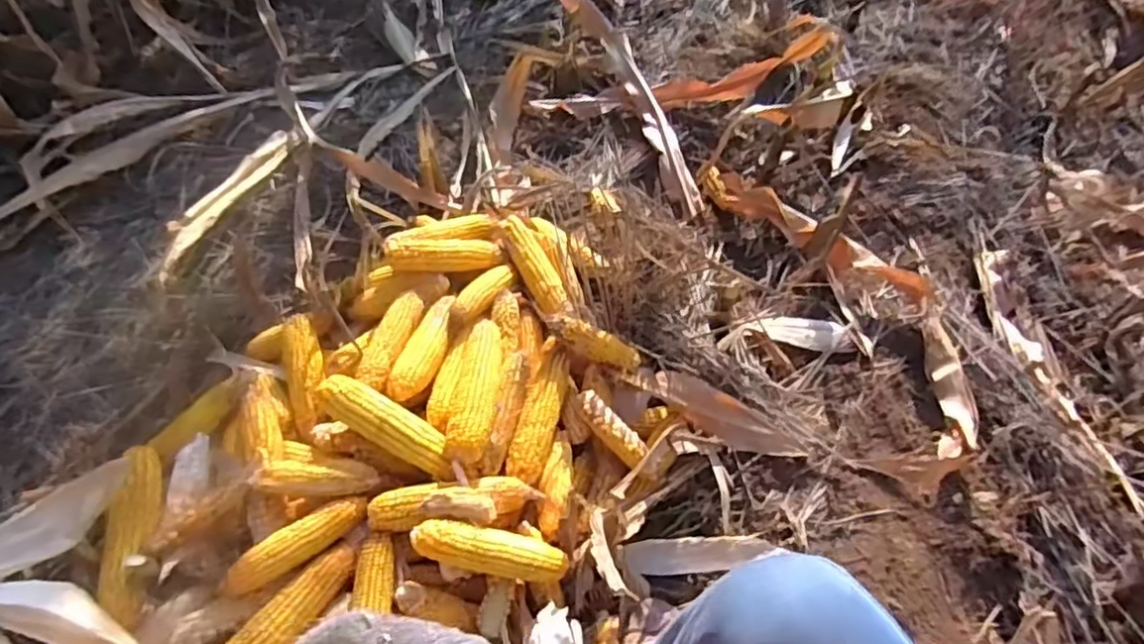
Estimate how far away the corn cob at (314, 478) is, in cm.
82.2
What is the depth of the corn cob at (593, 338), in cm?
98.3
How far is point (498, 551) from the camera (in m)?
0.77
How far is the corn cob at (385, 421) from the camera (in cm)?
85.1
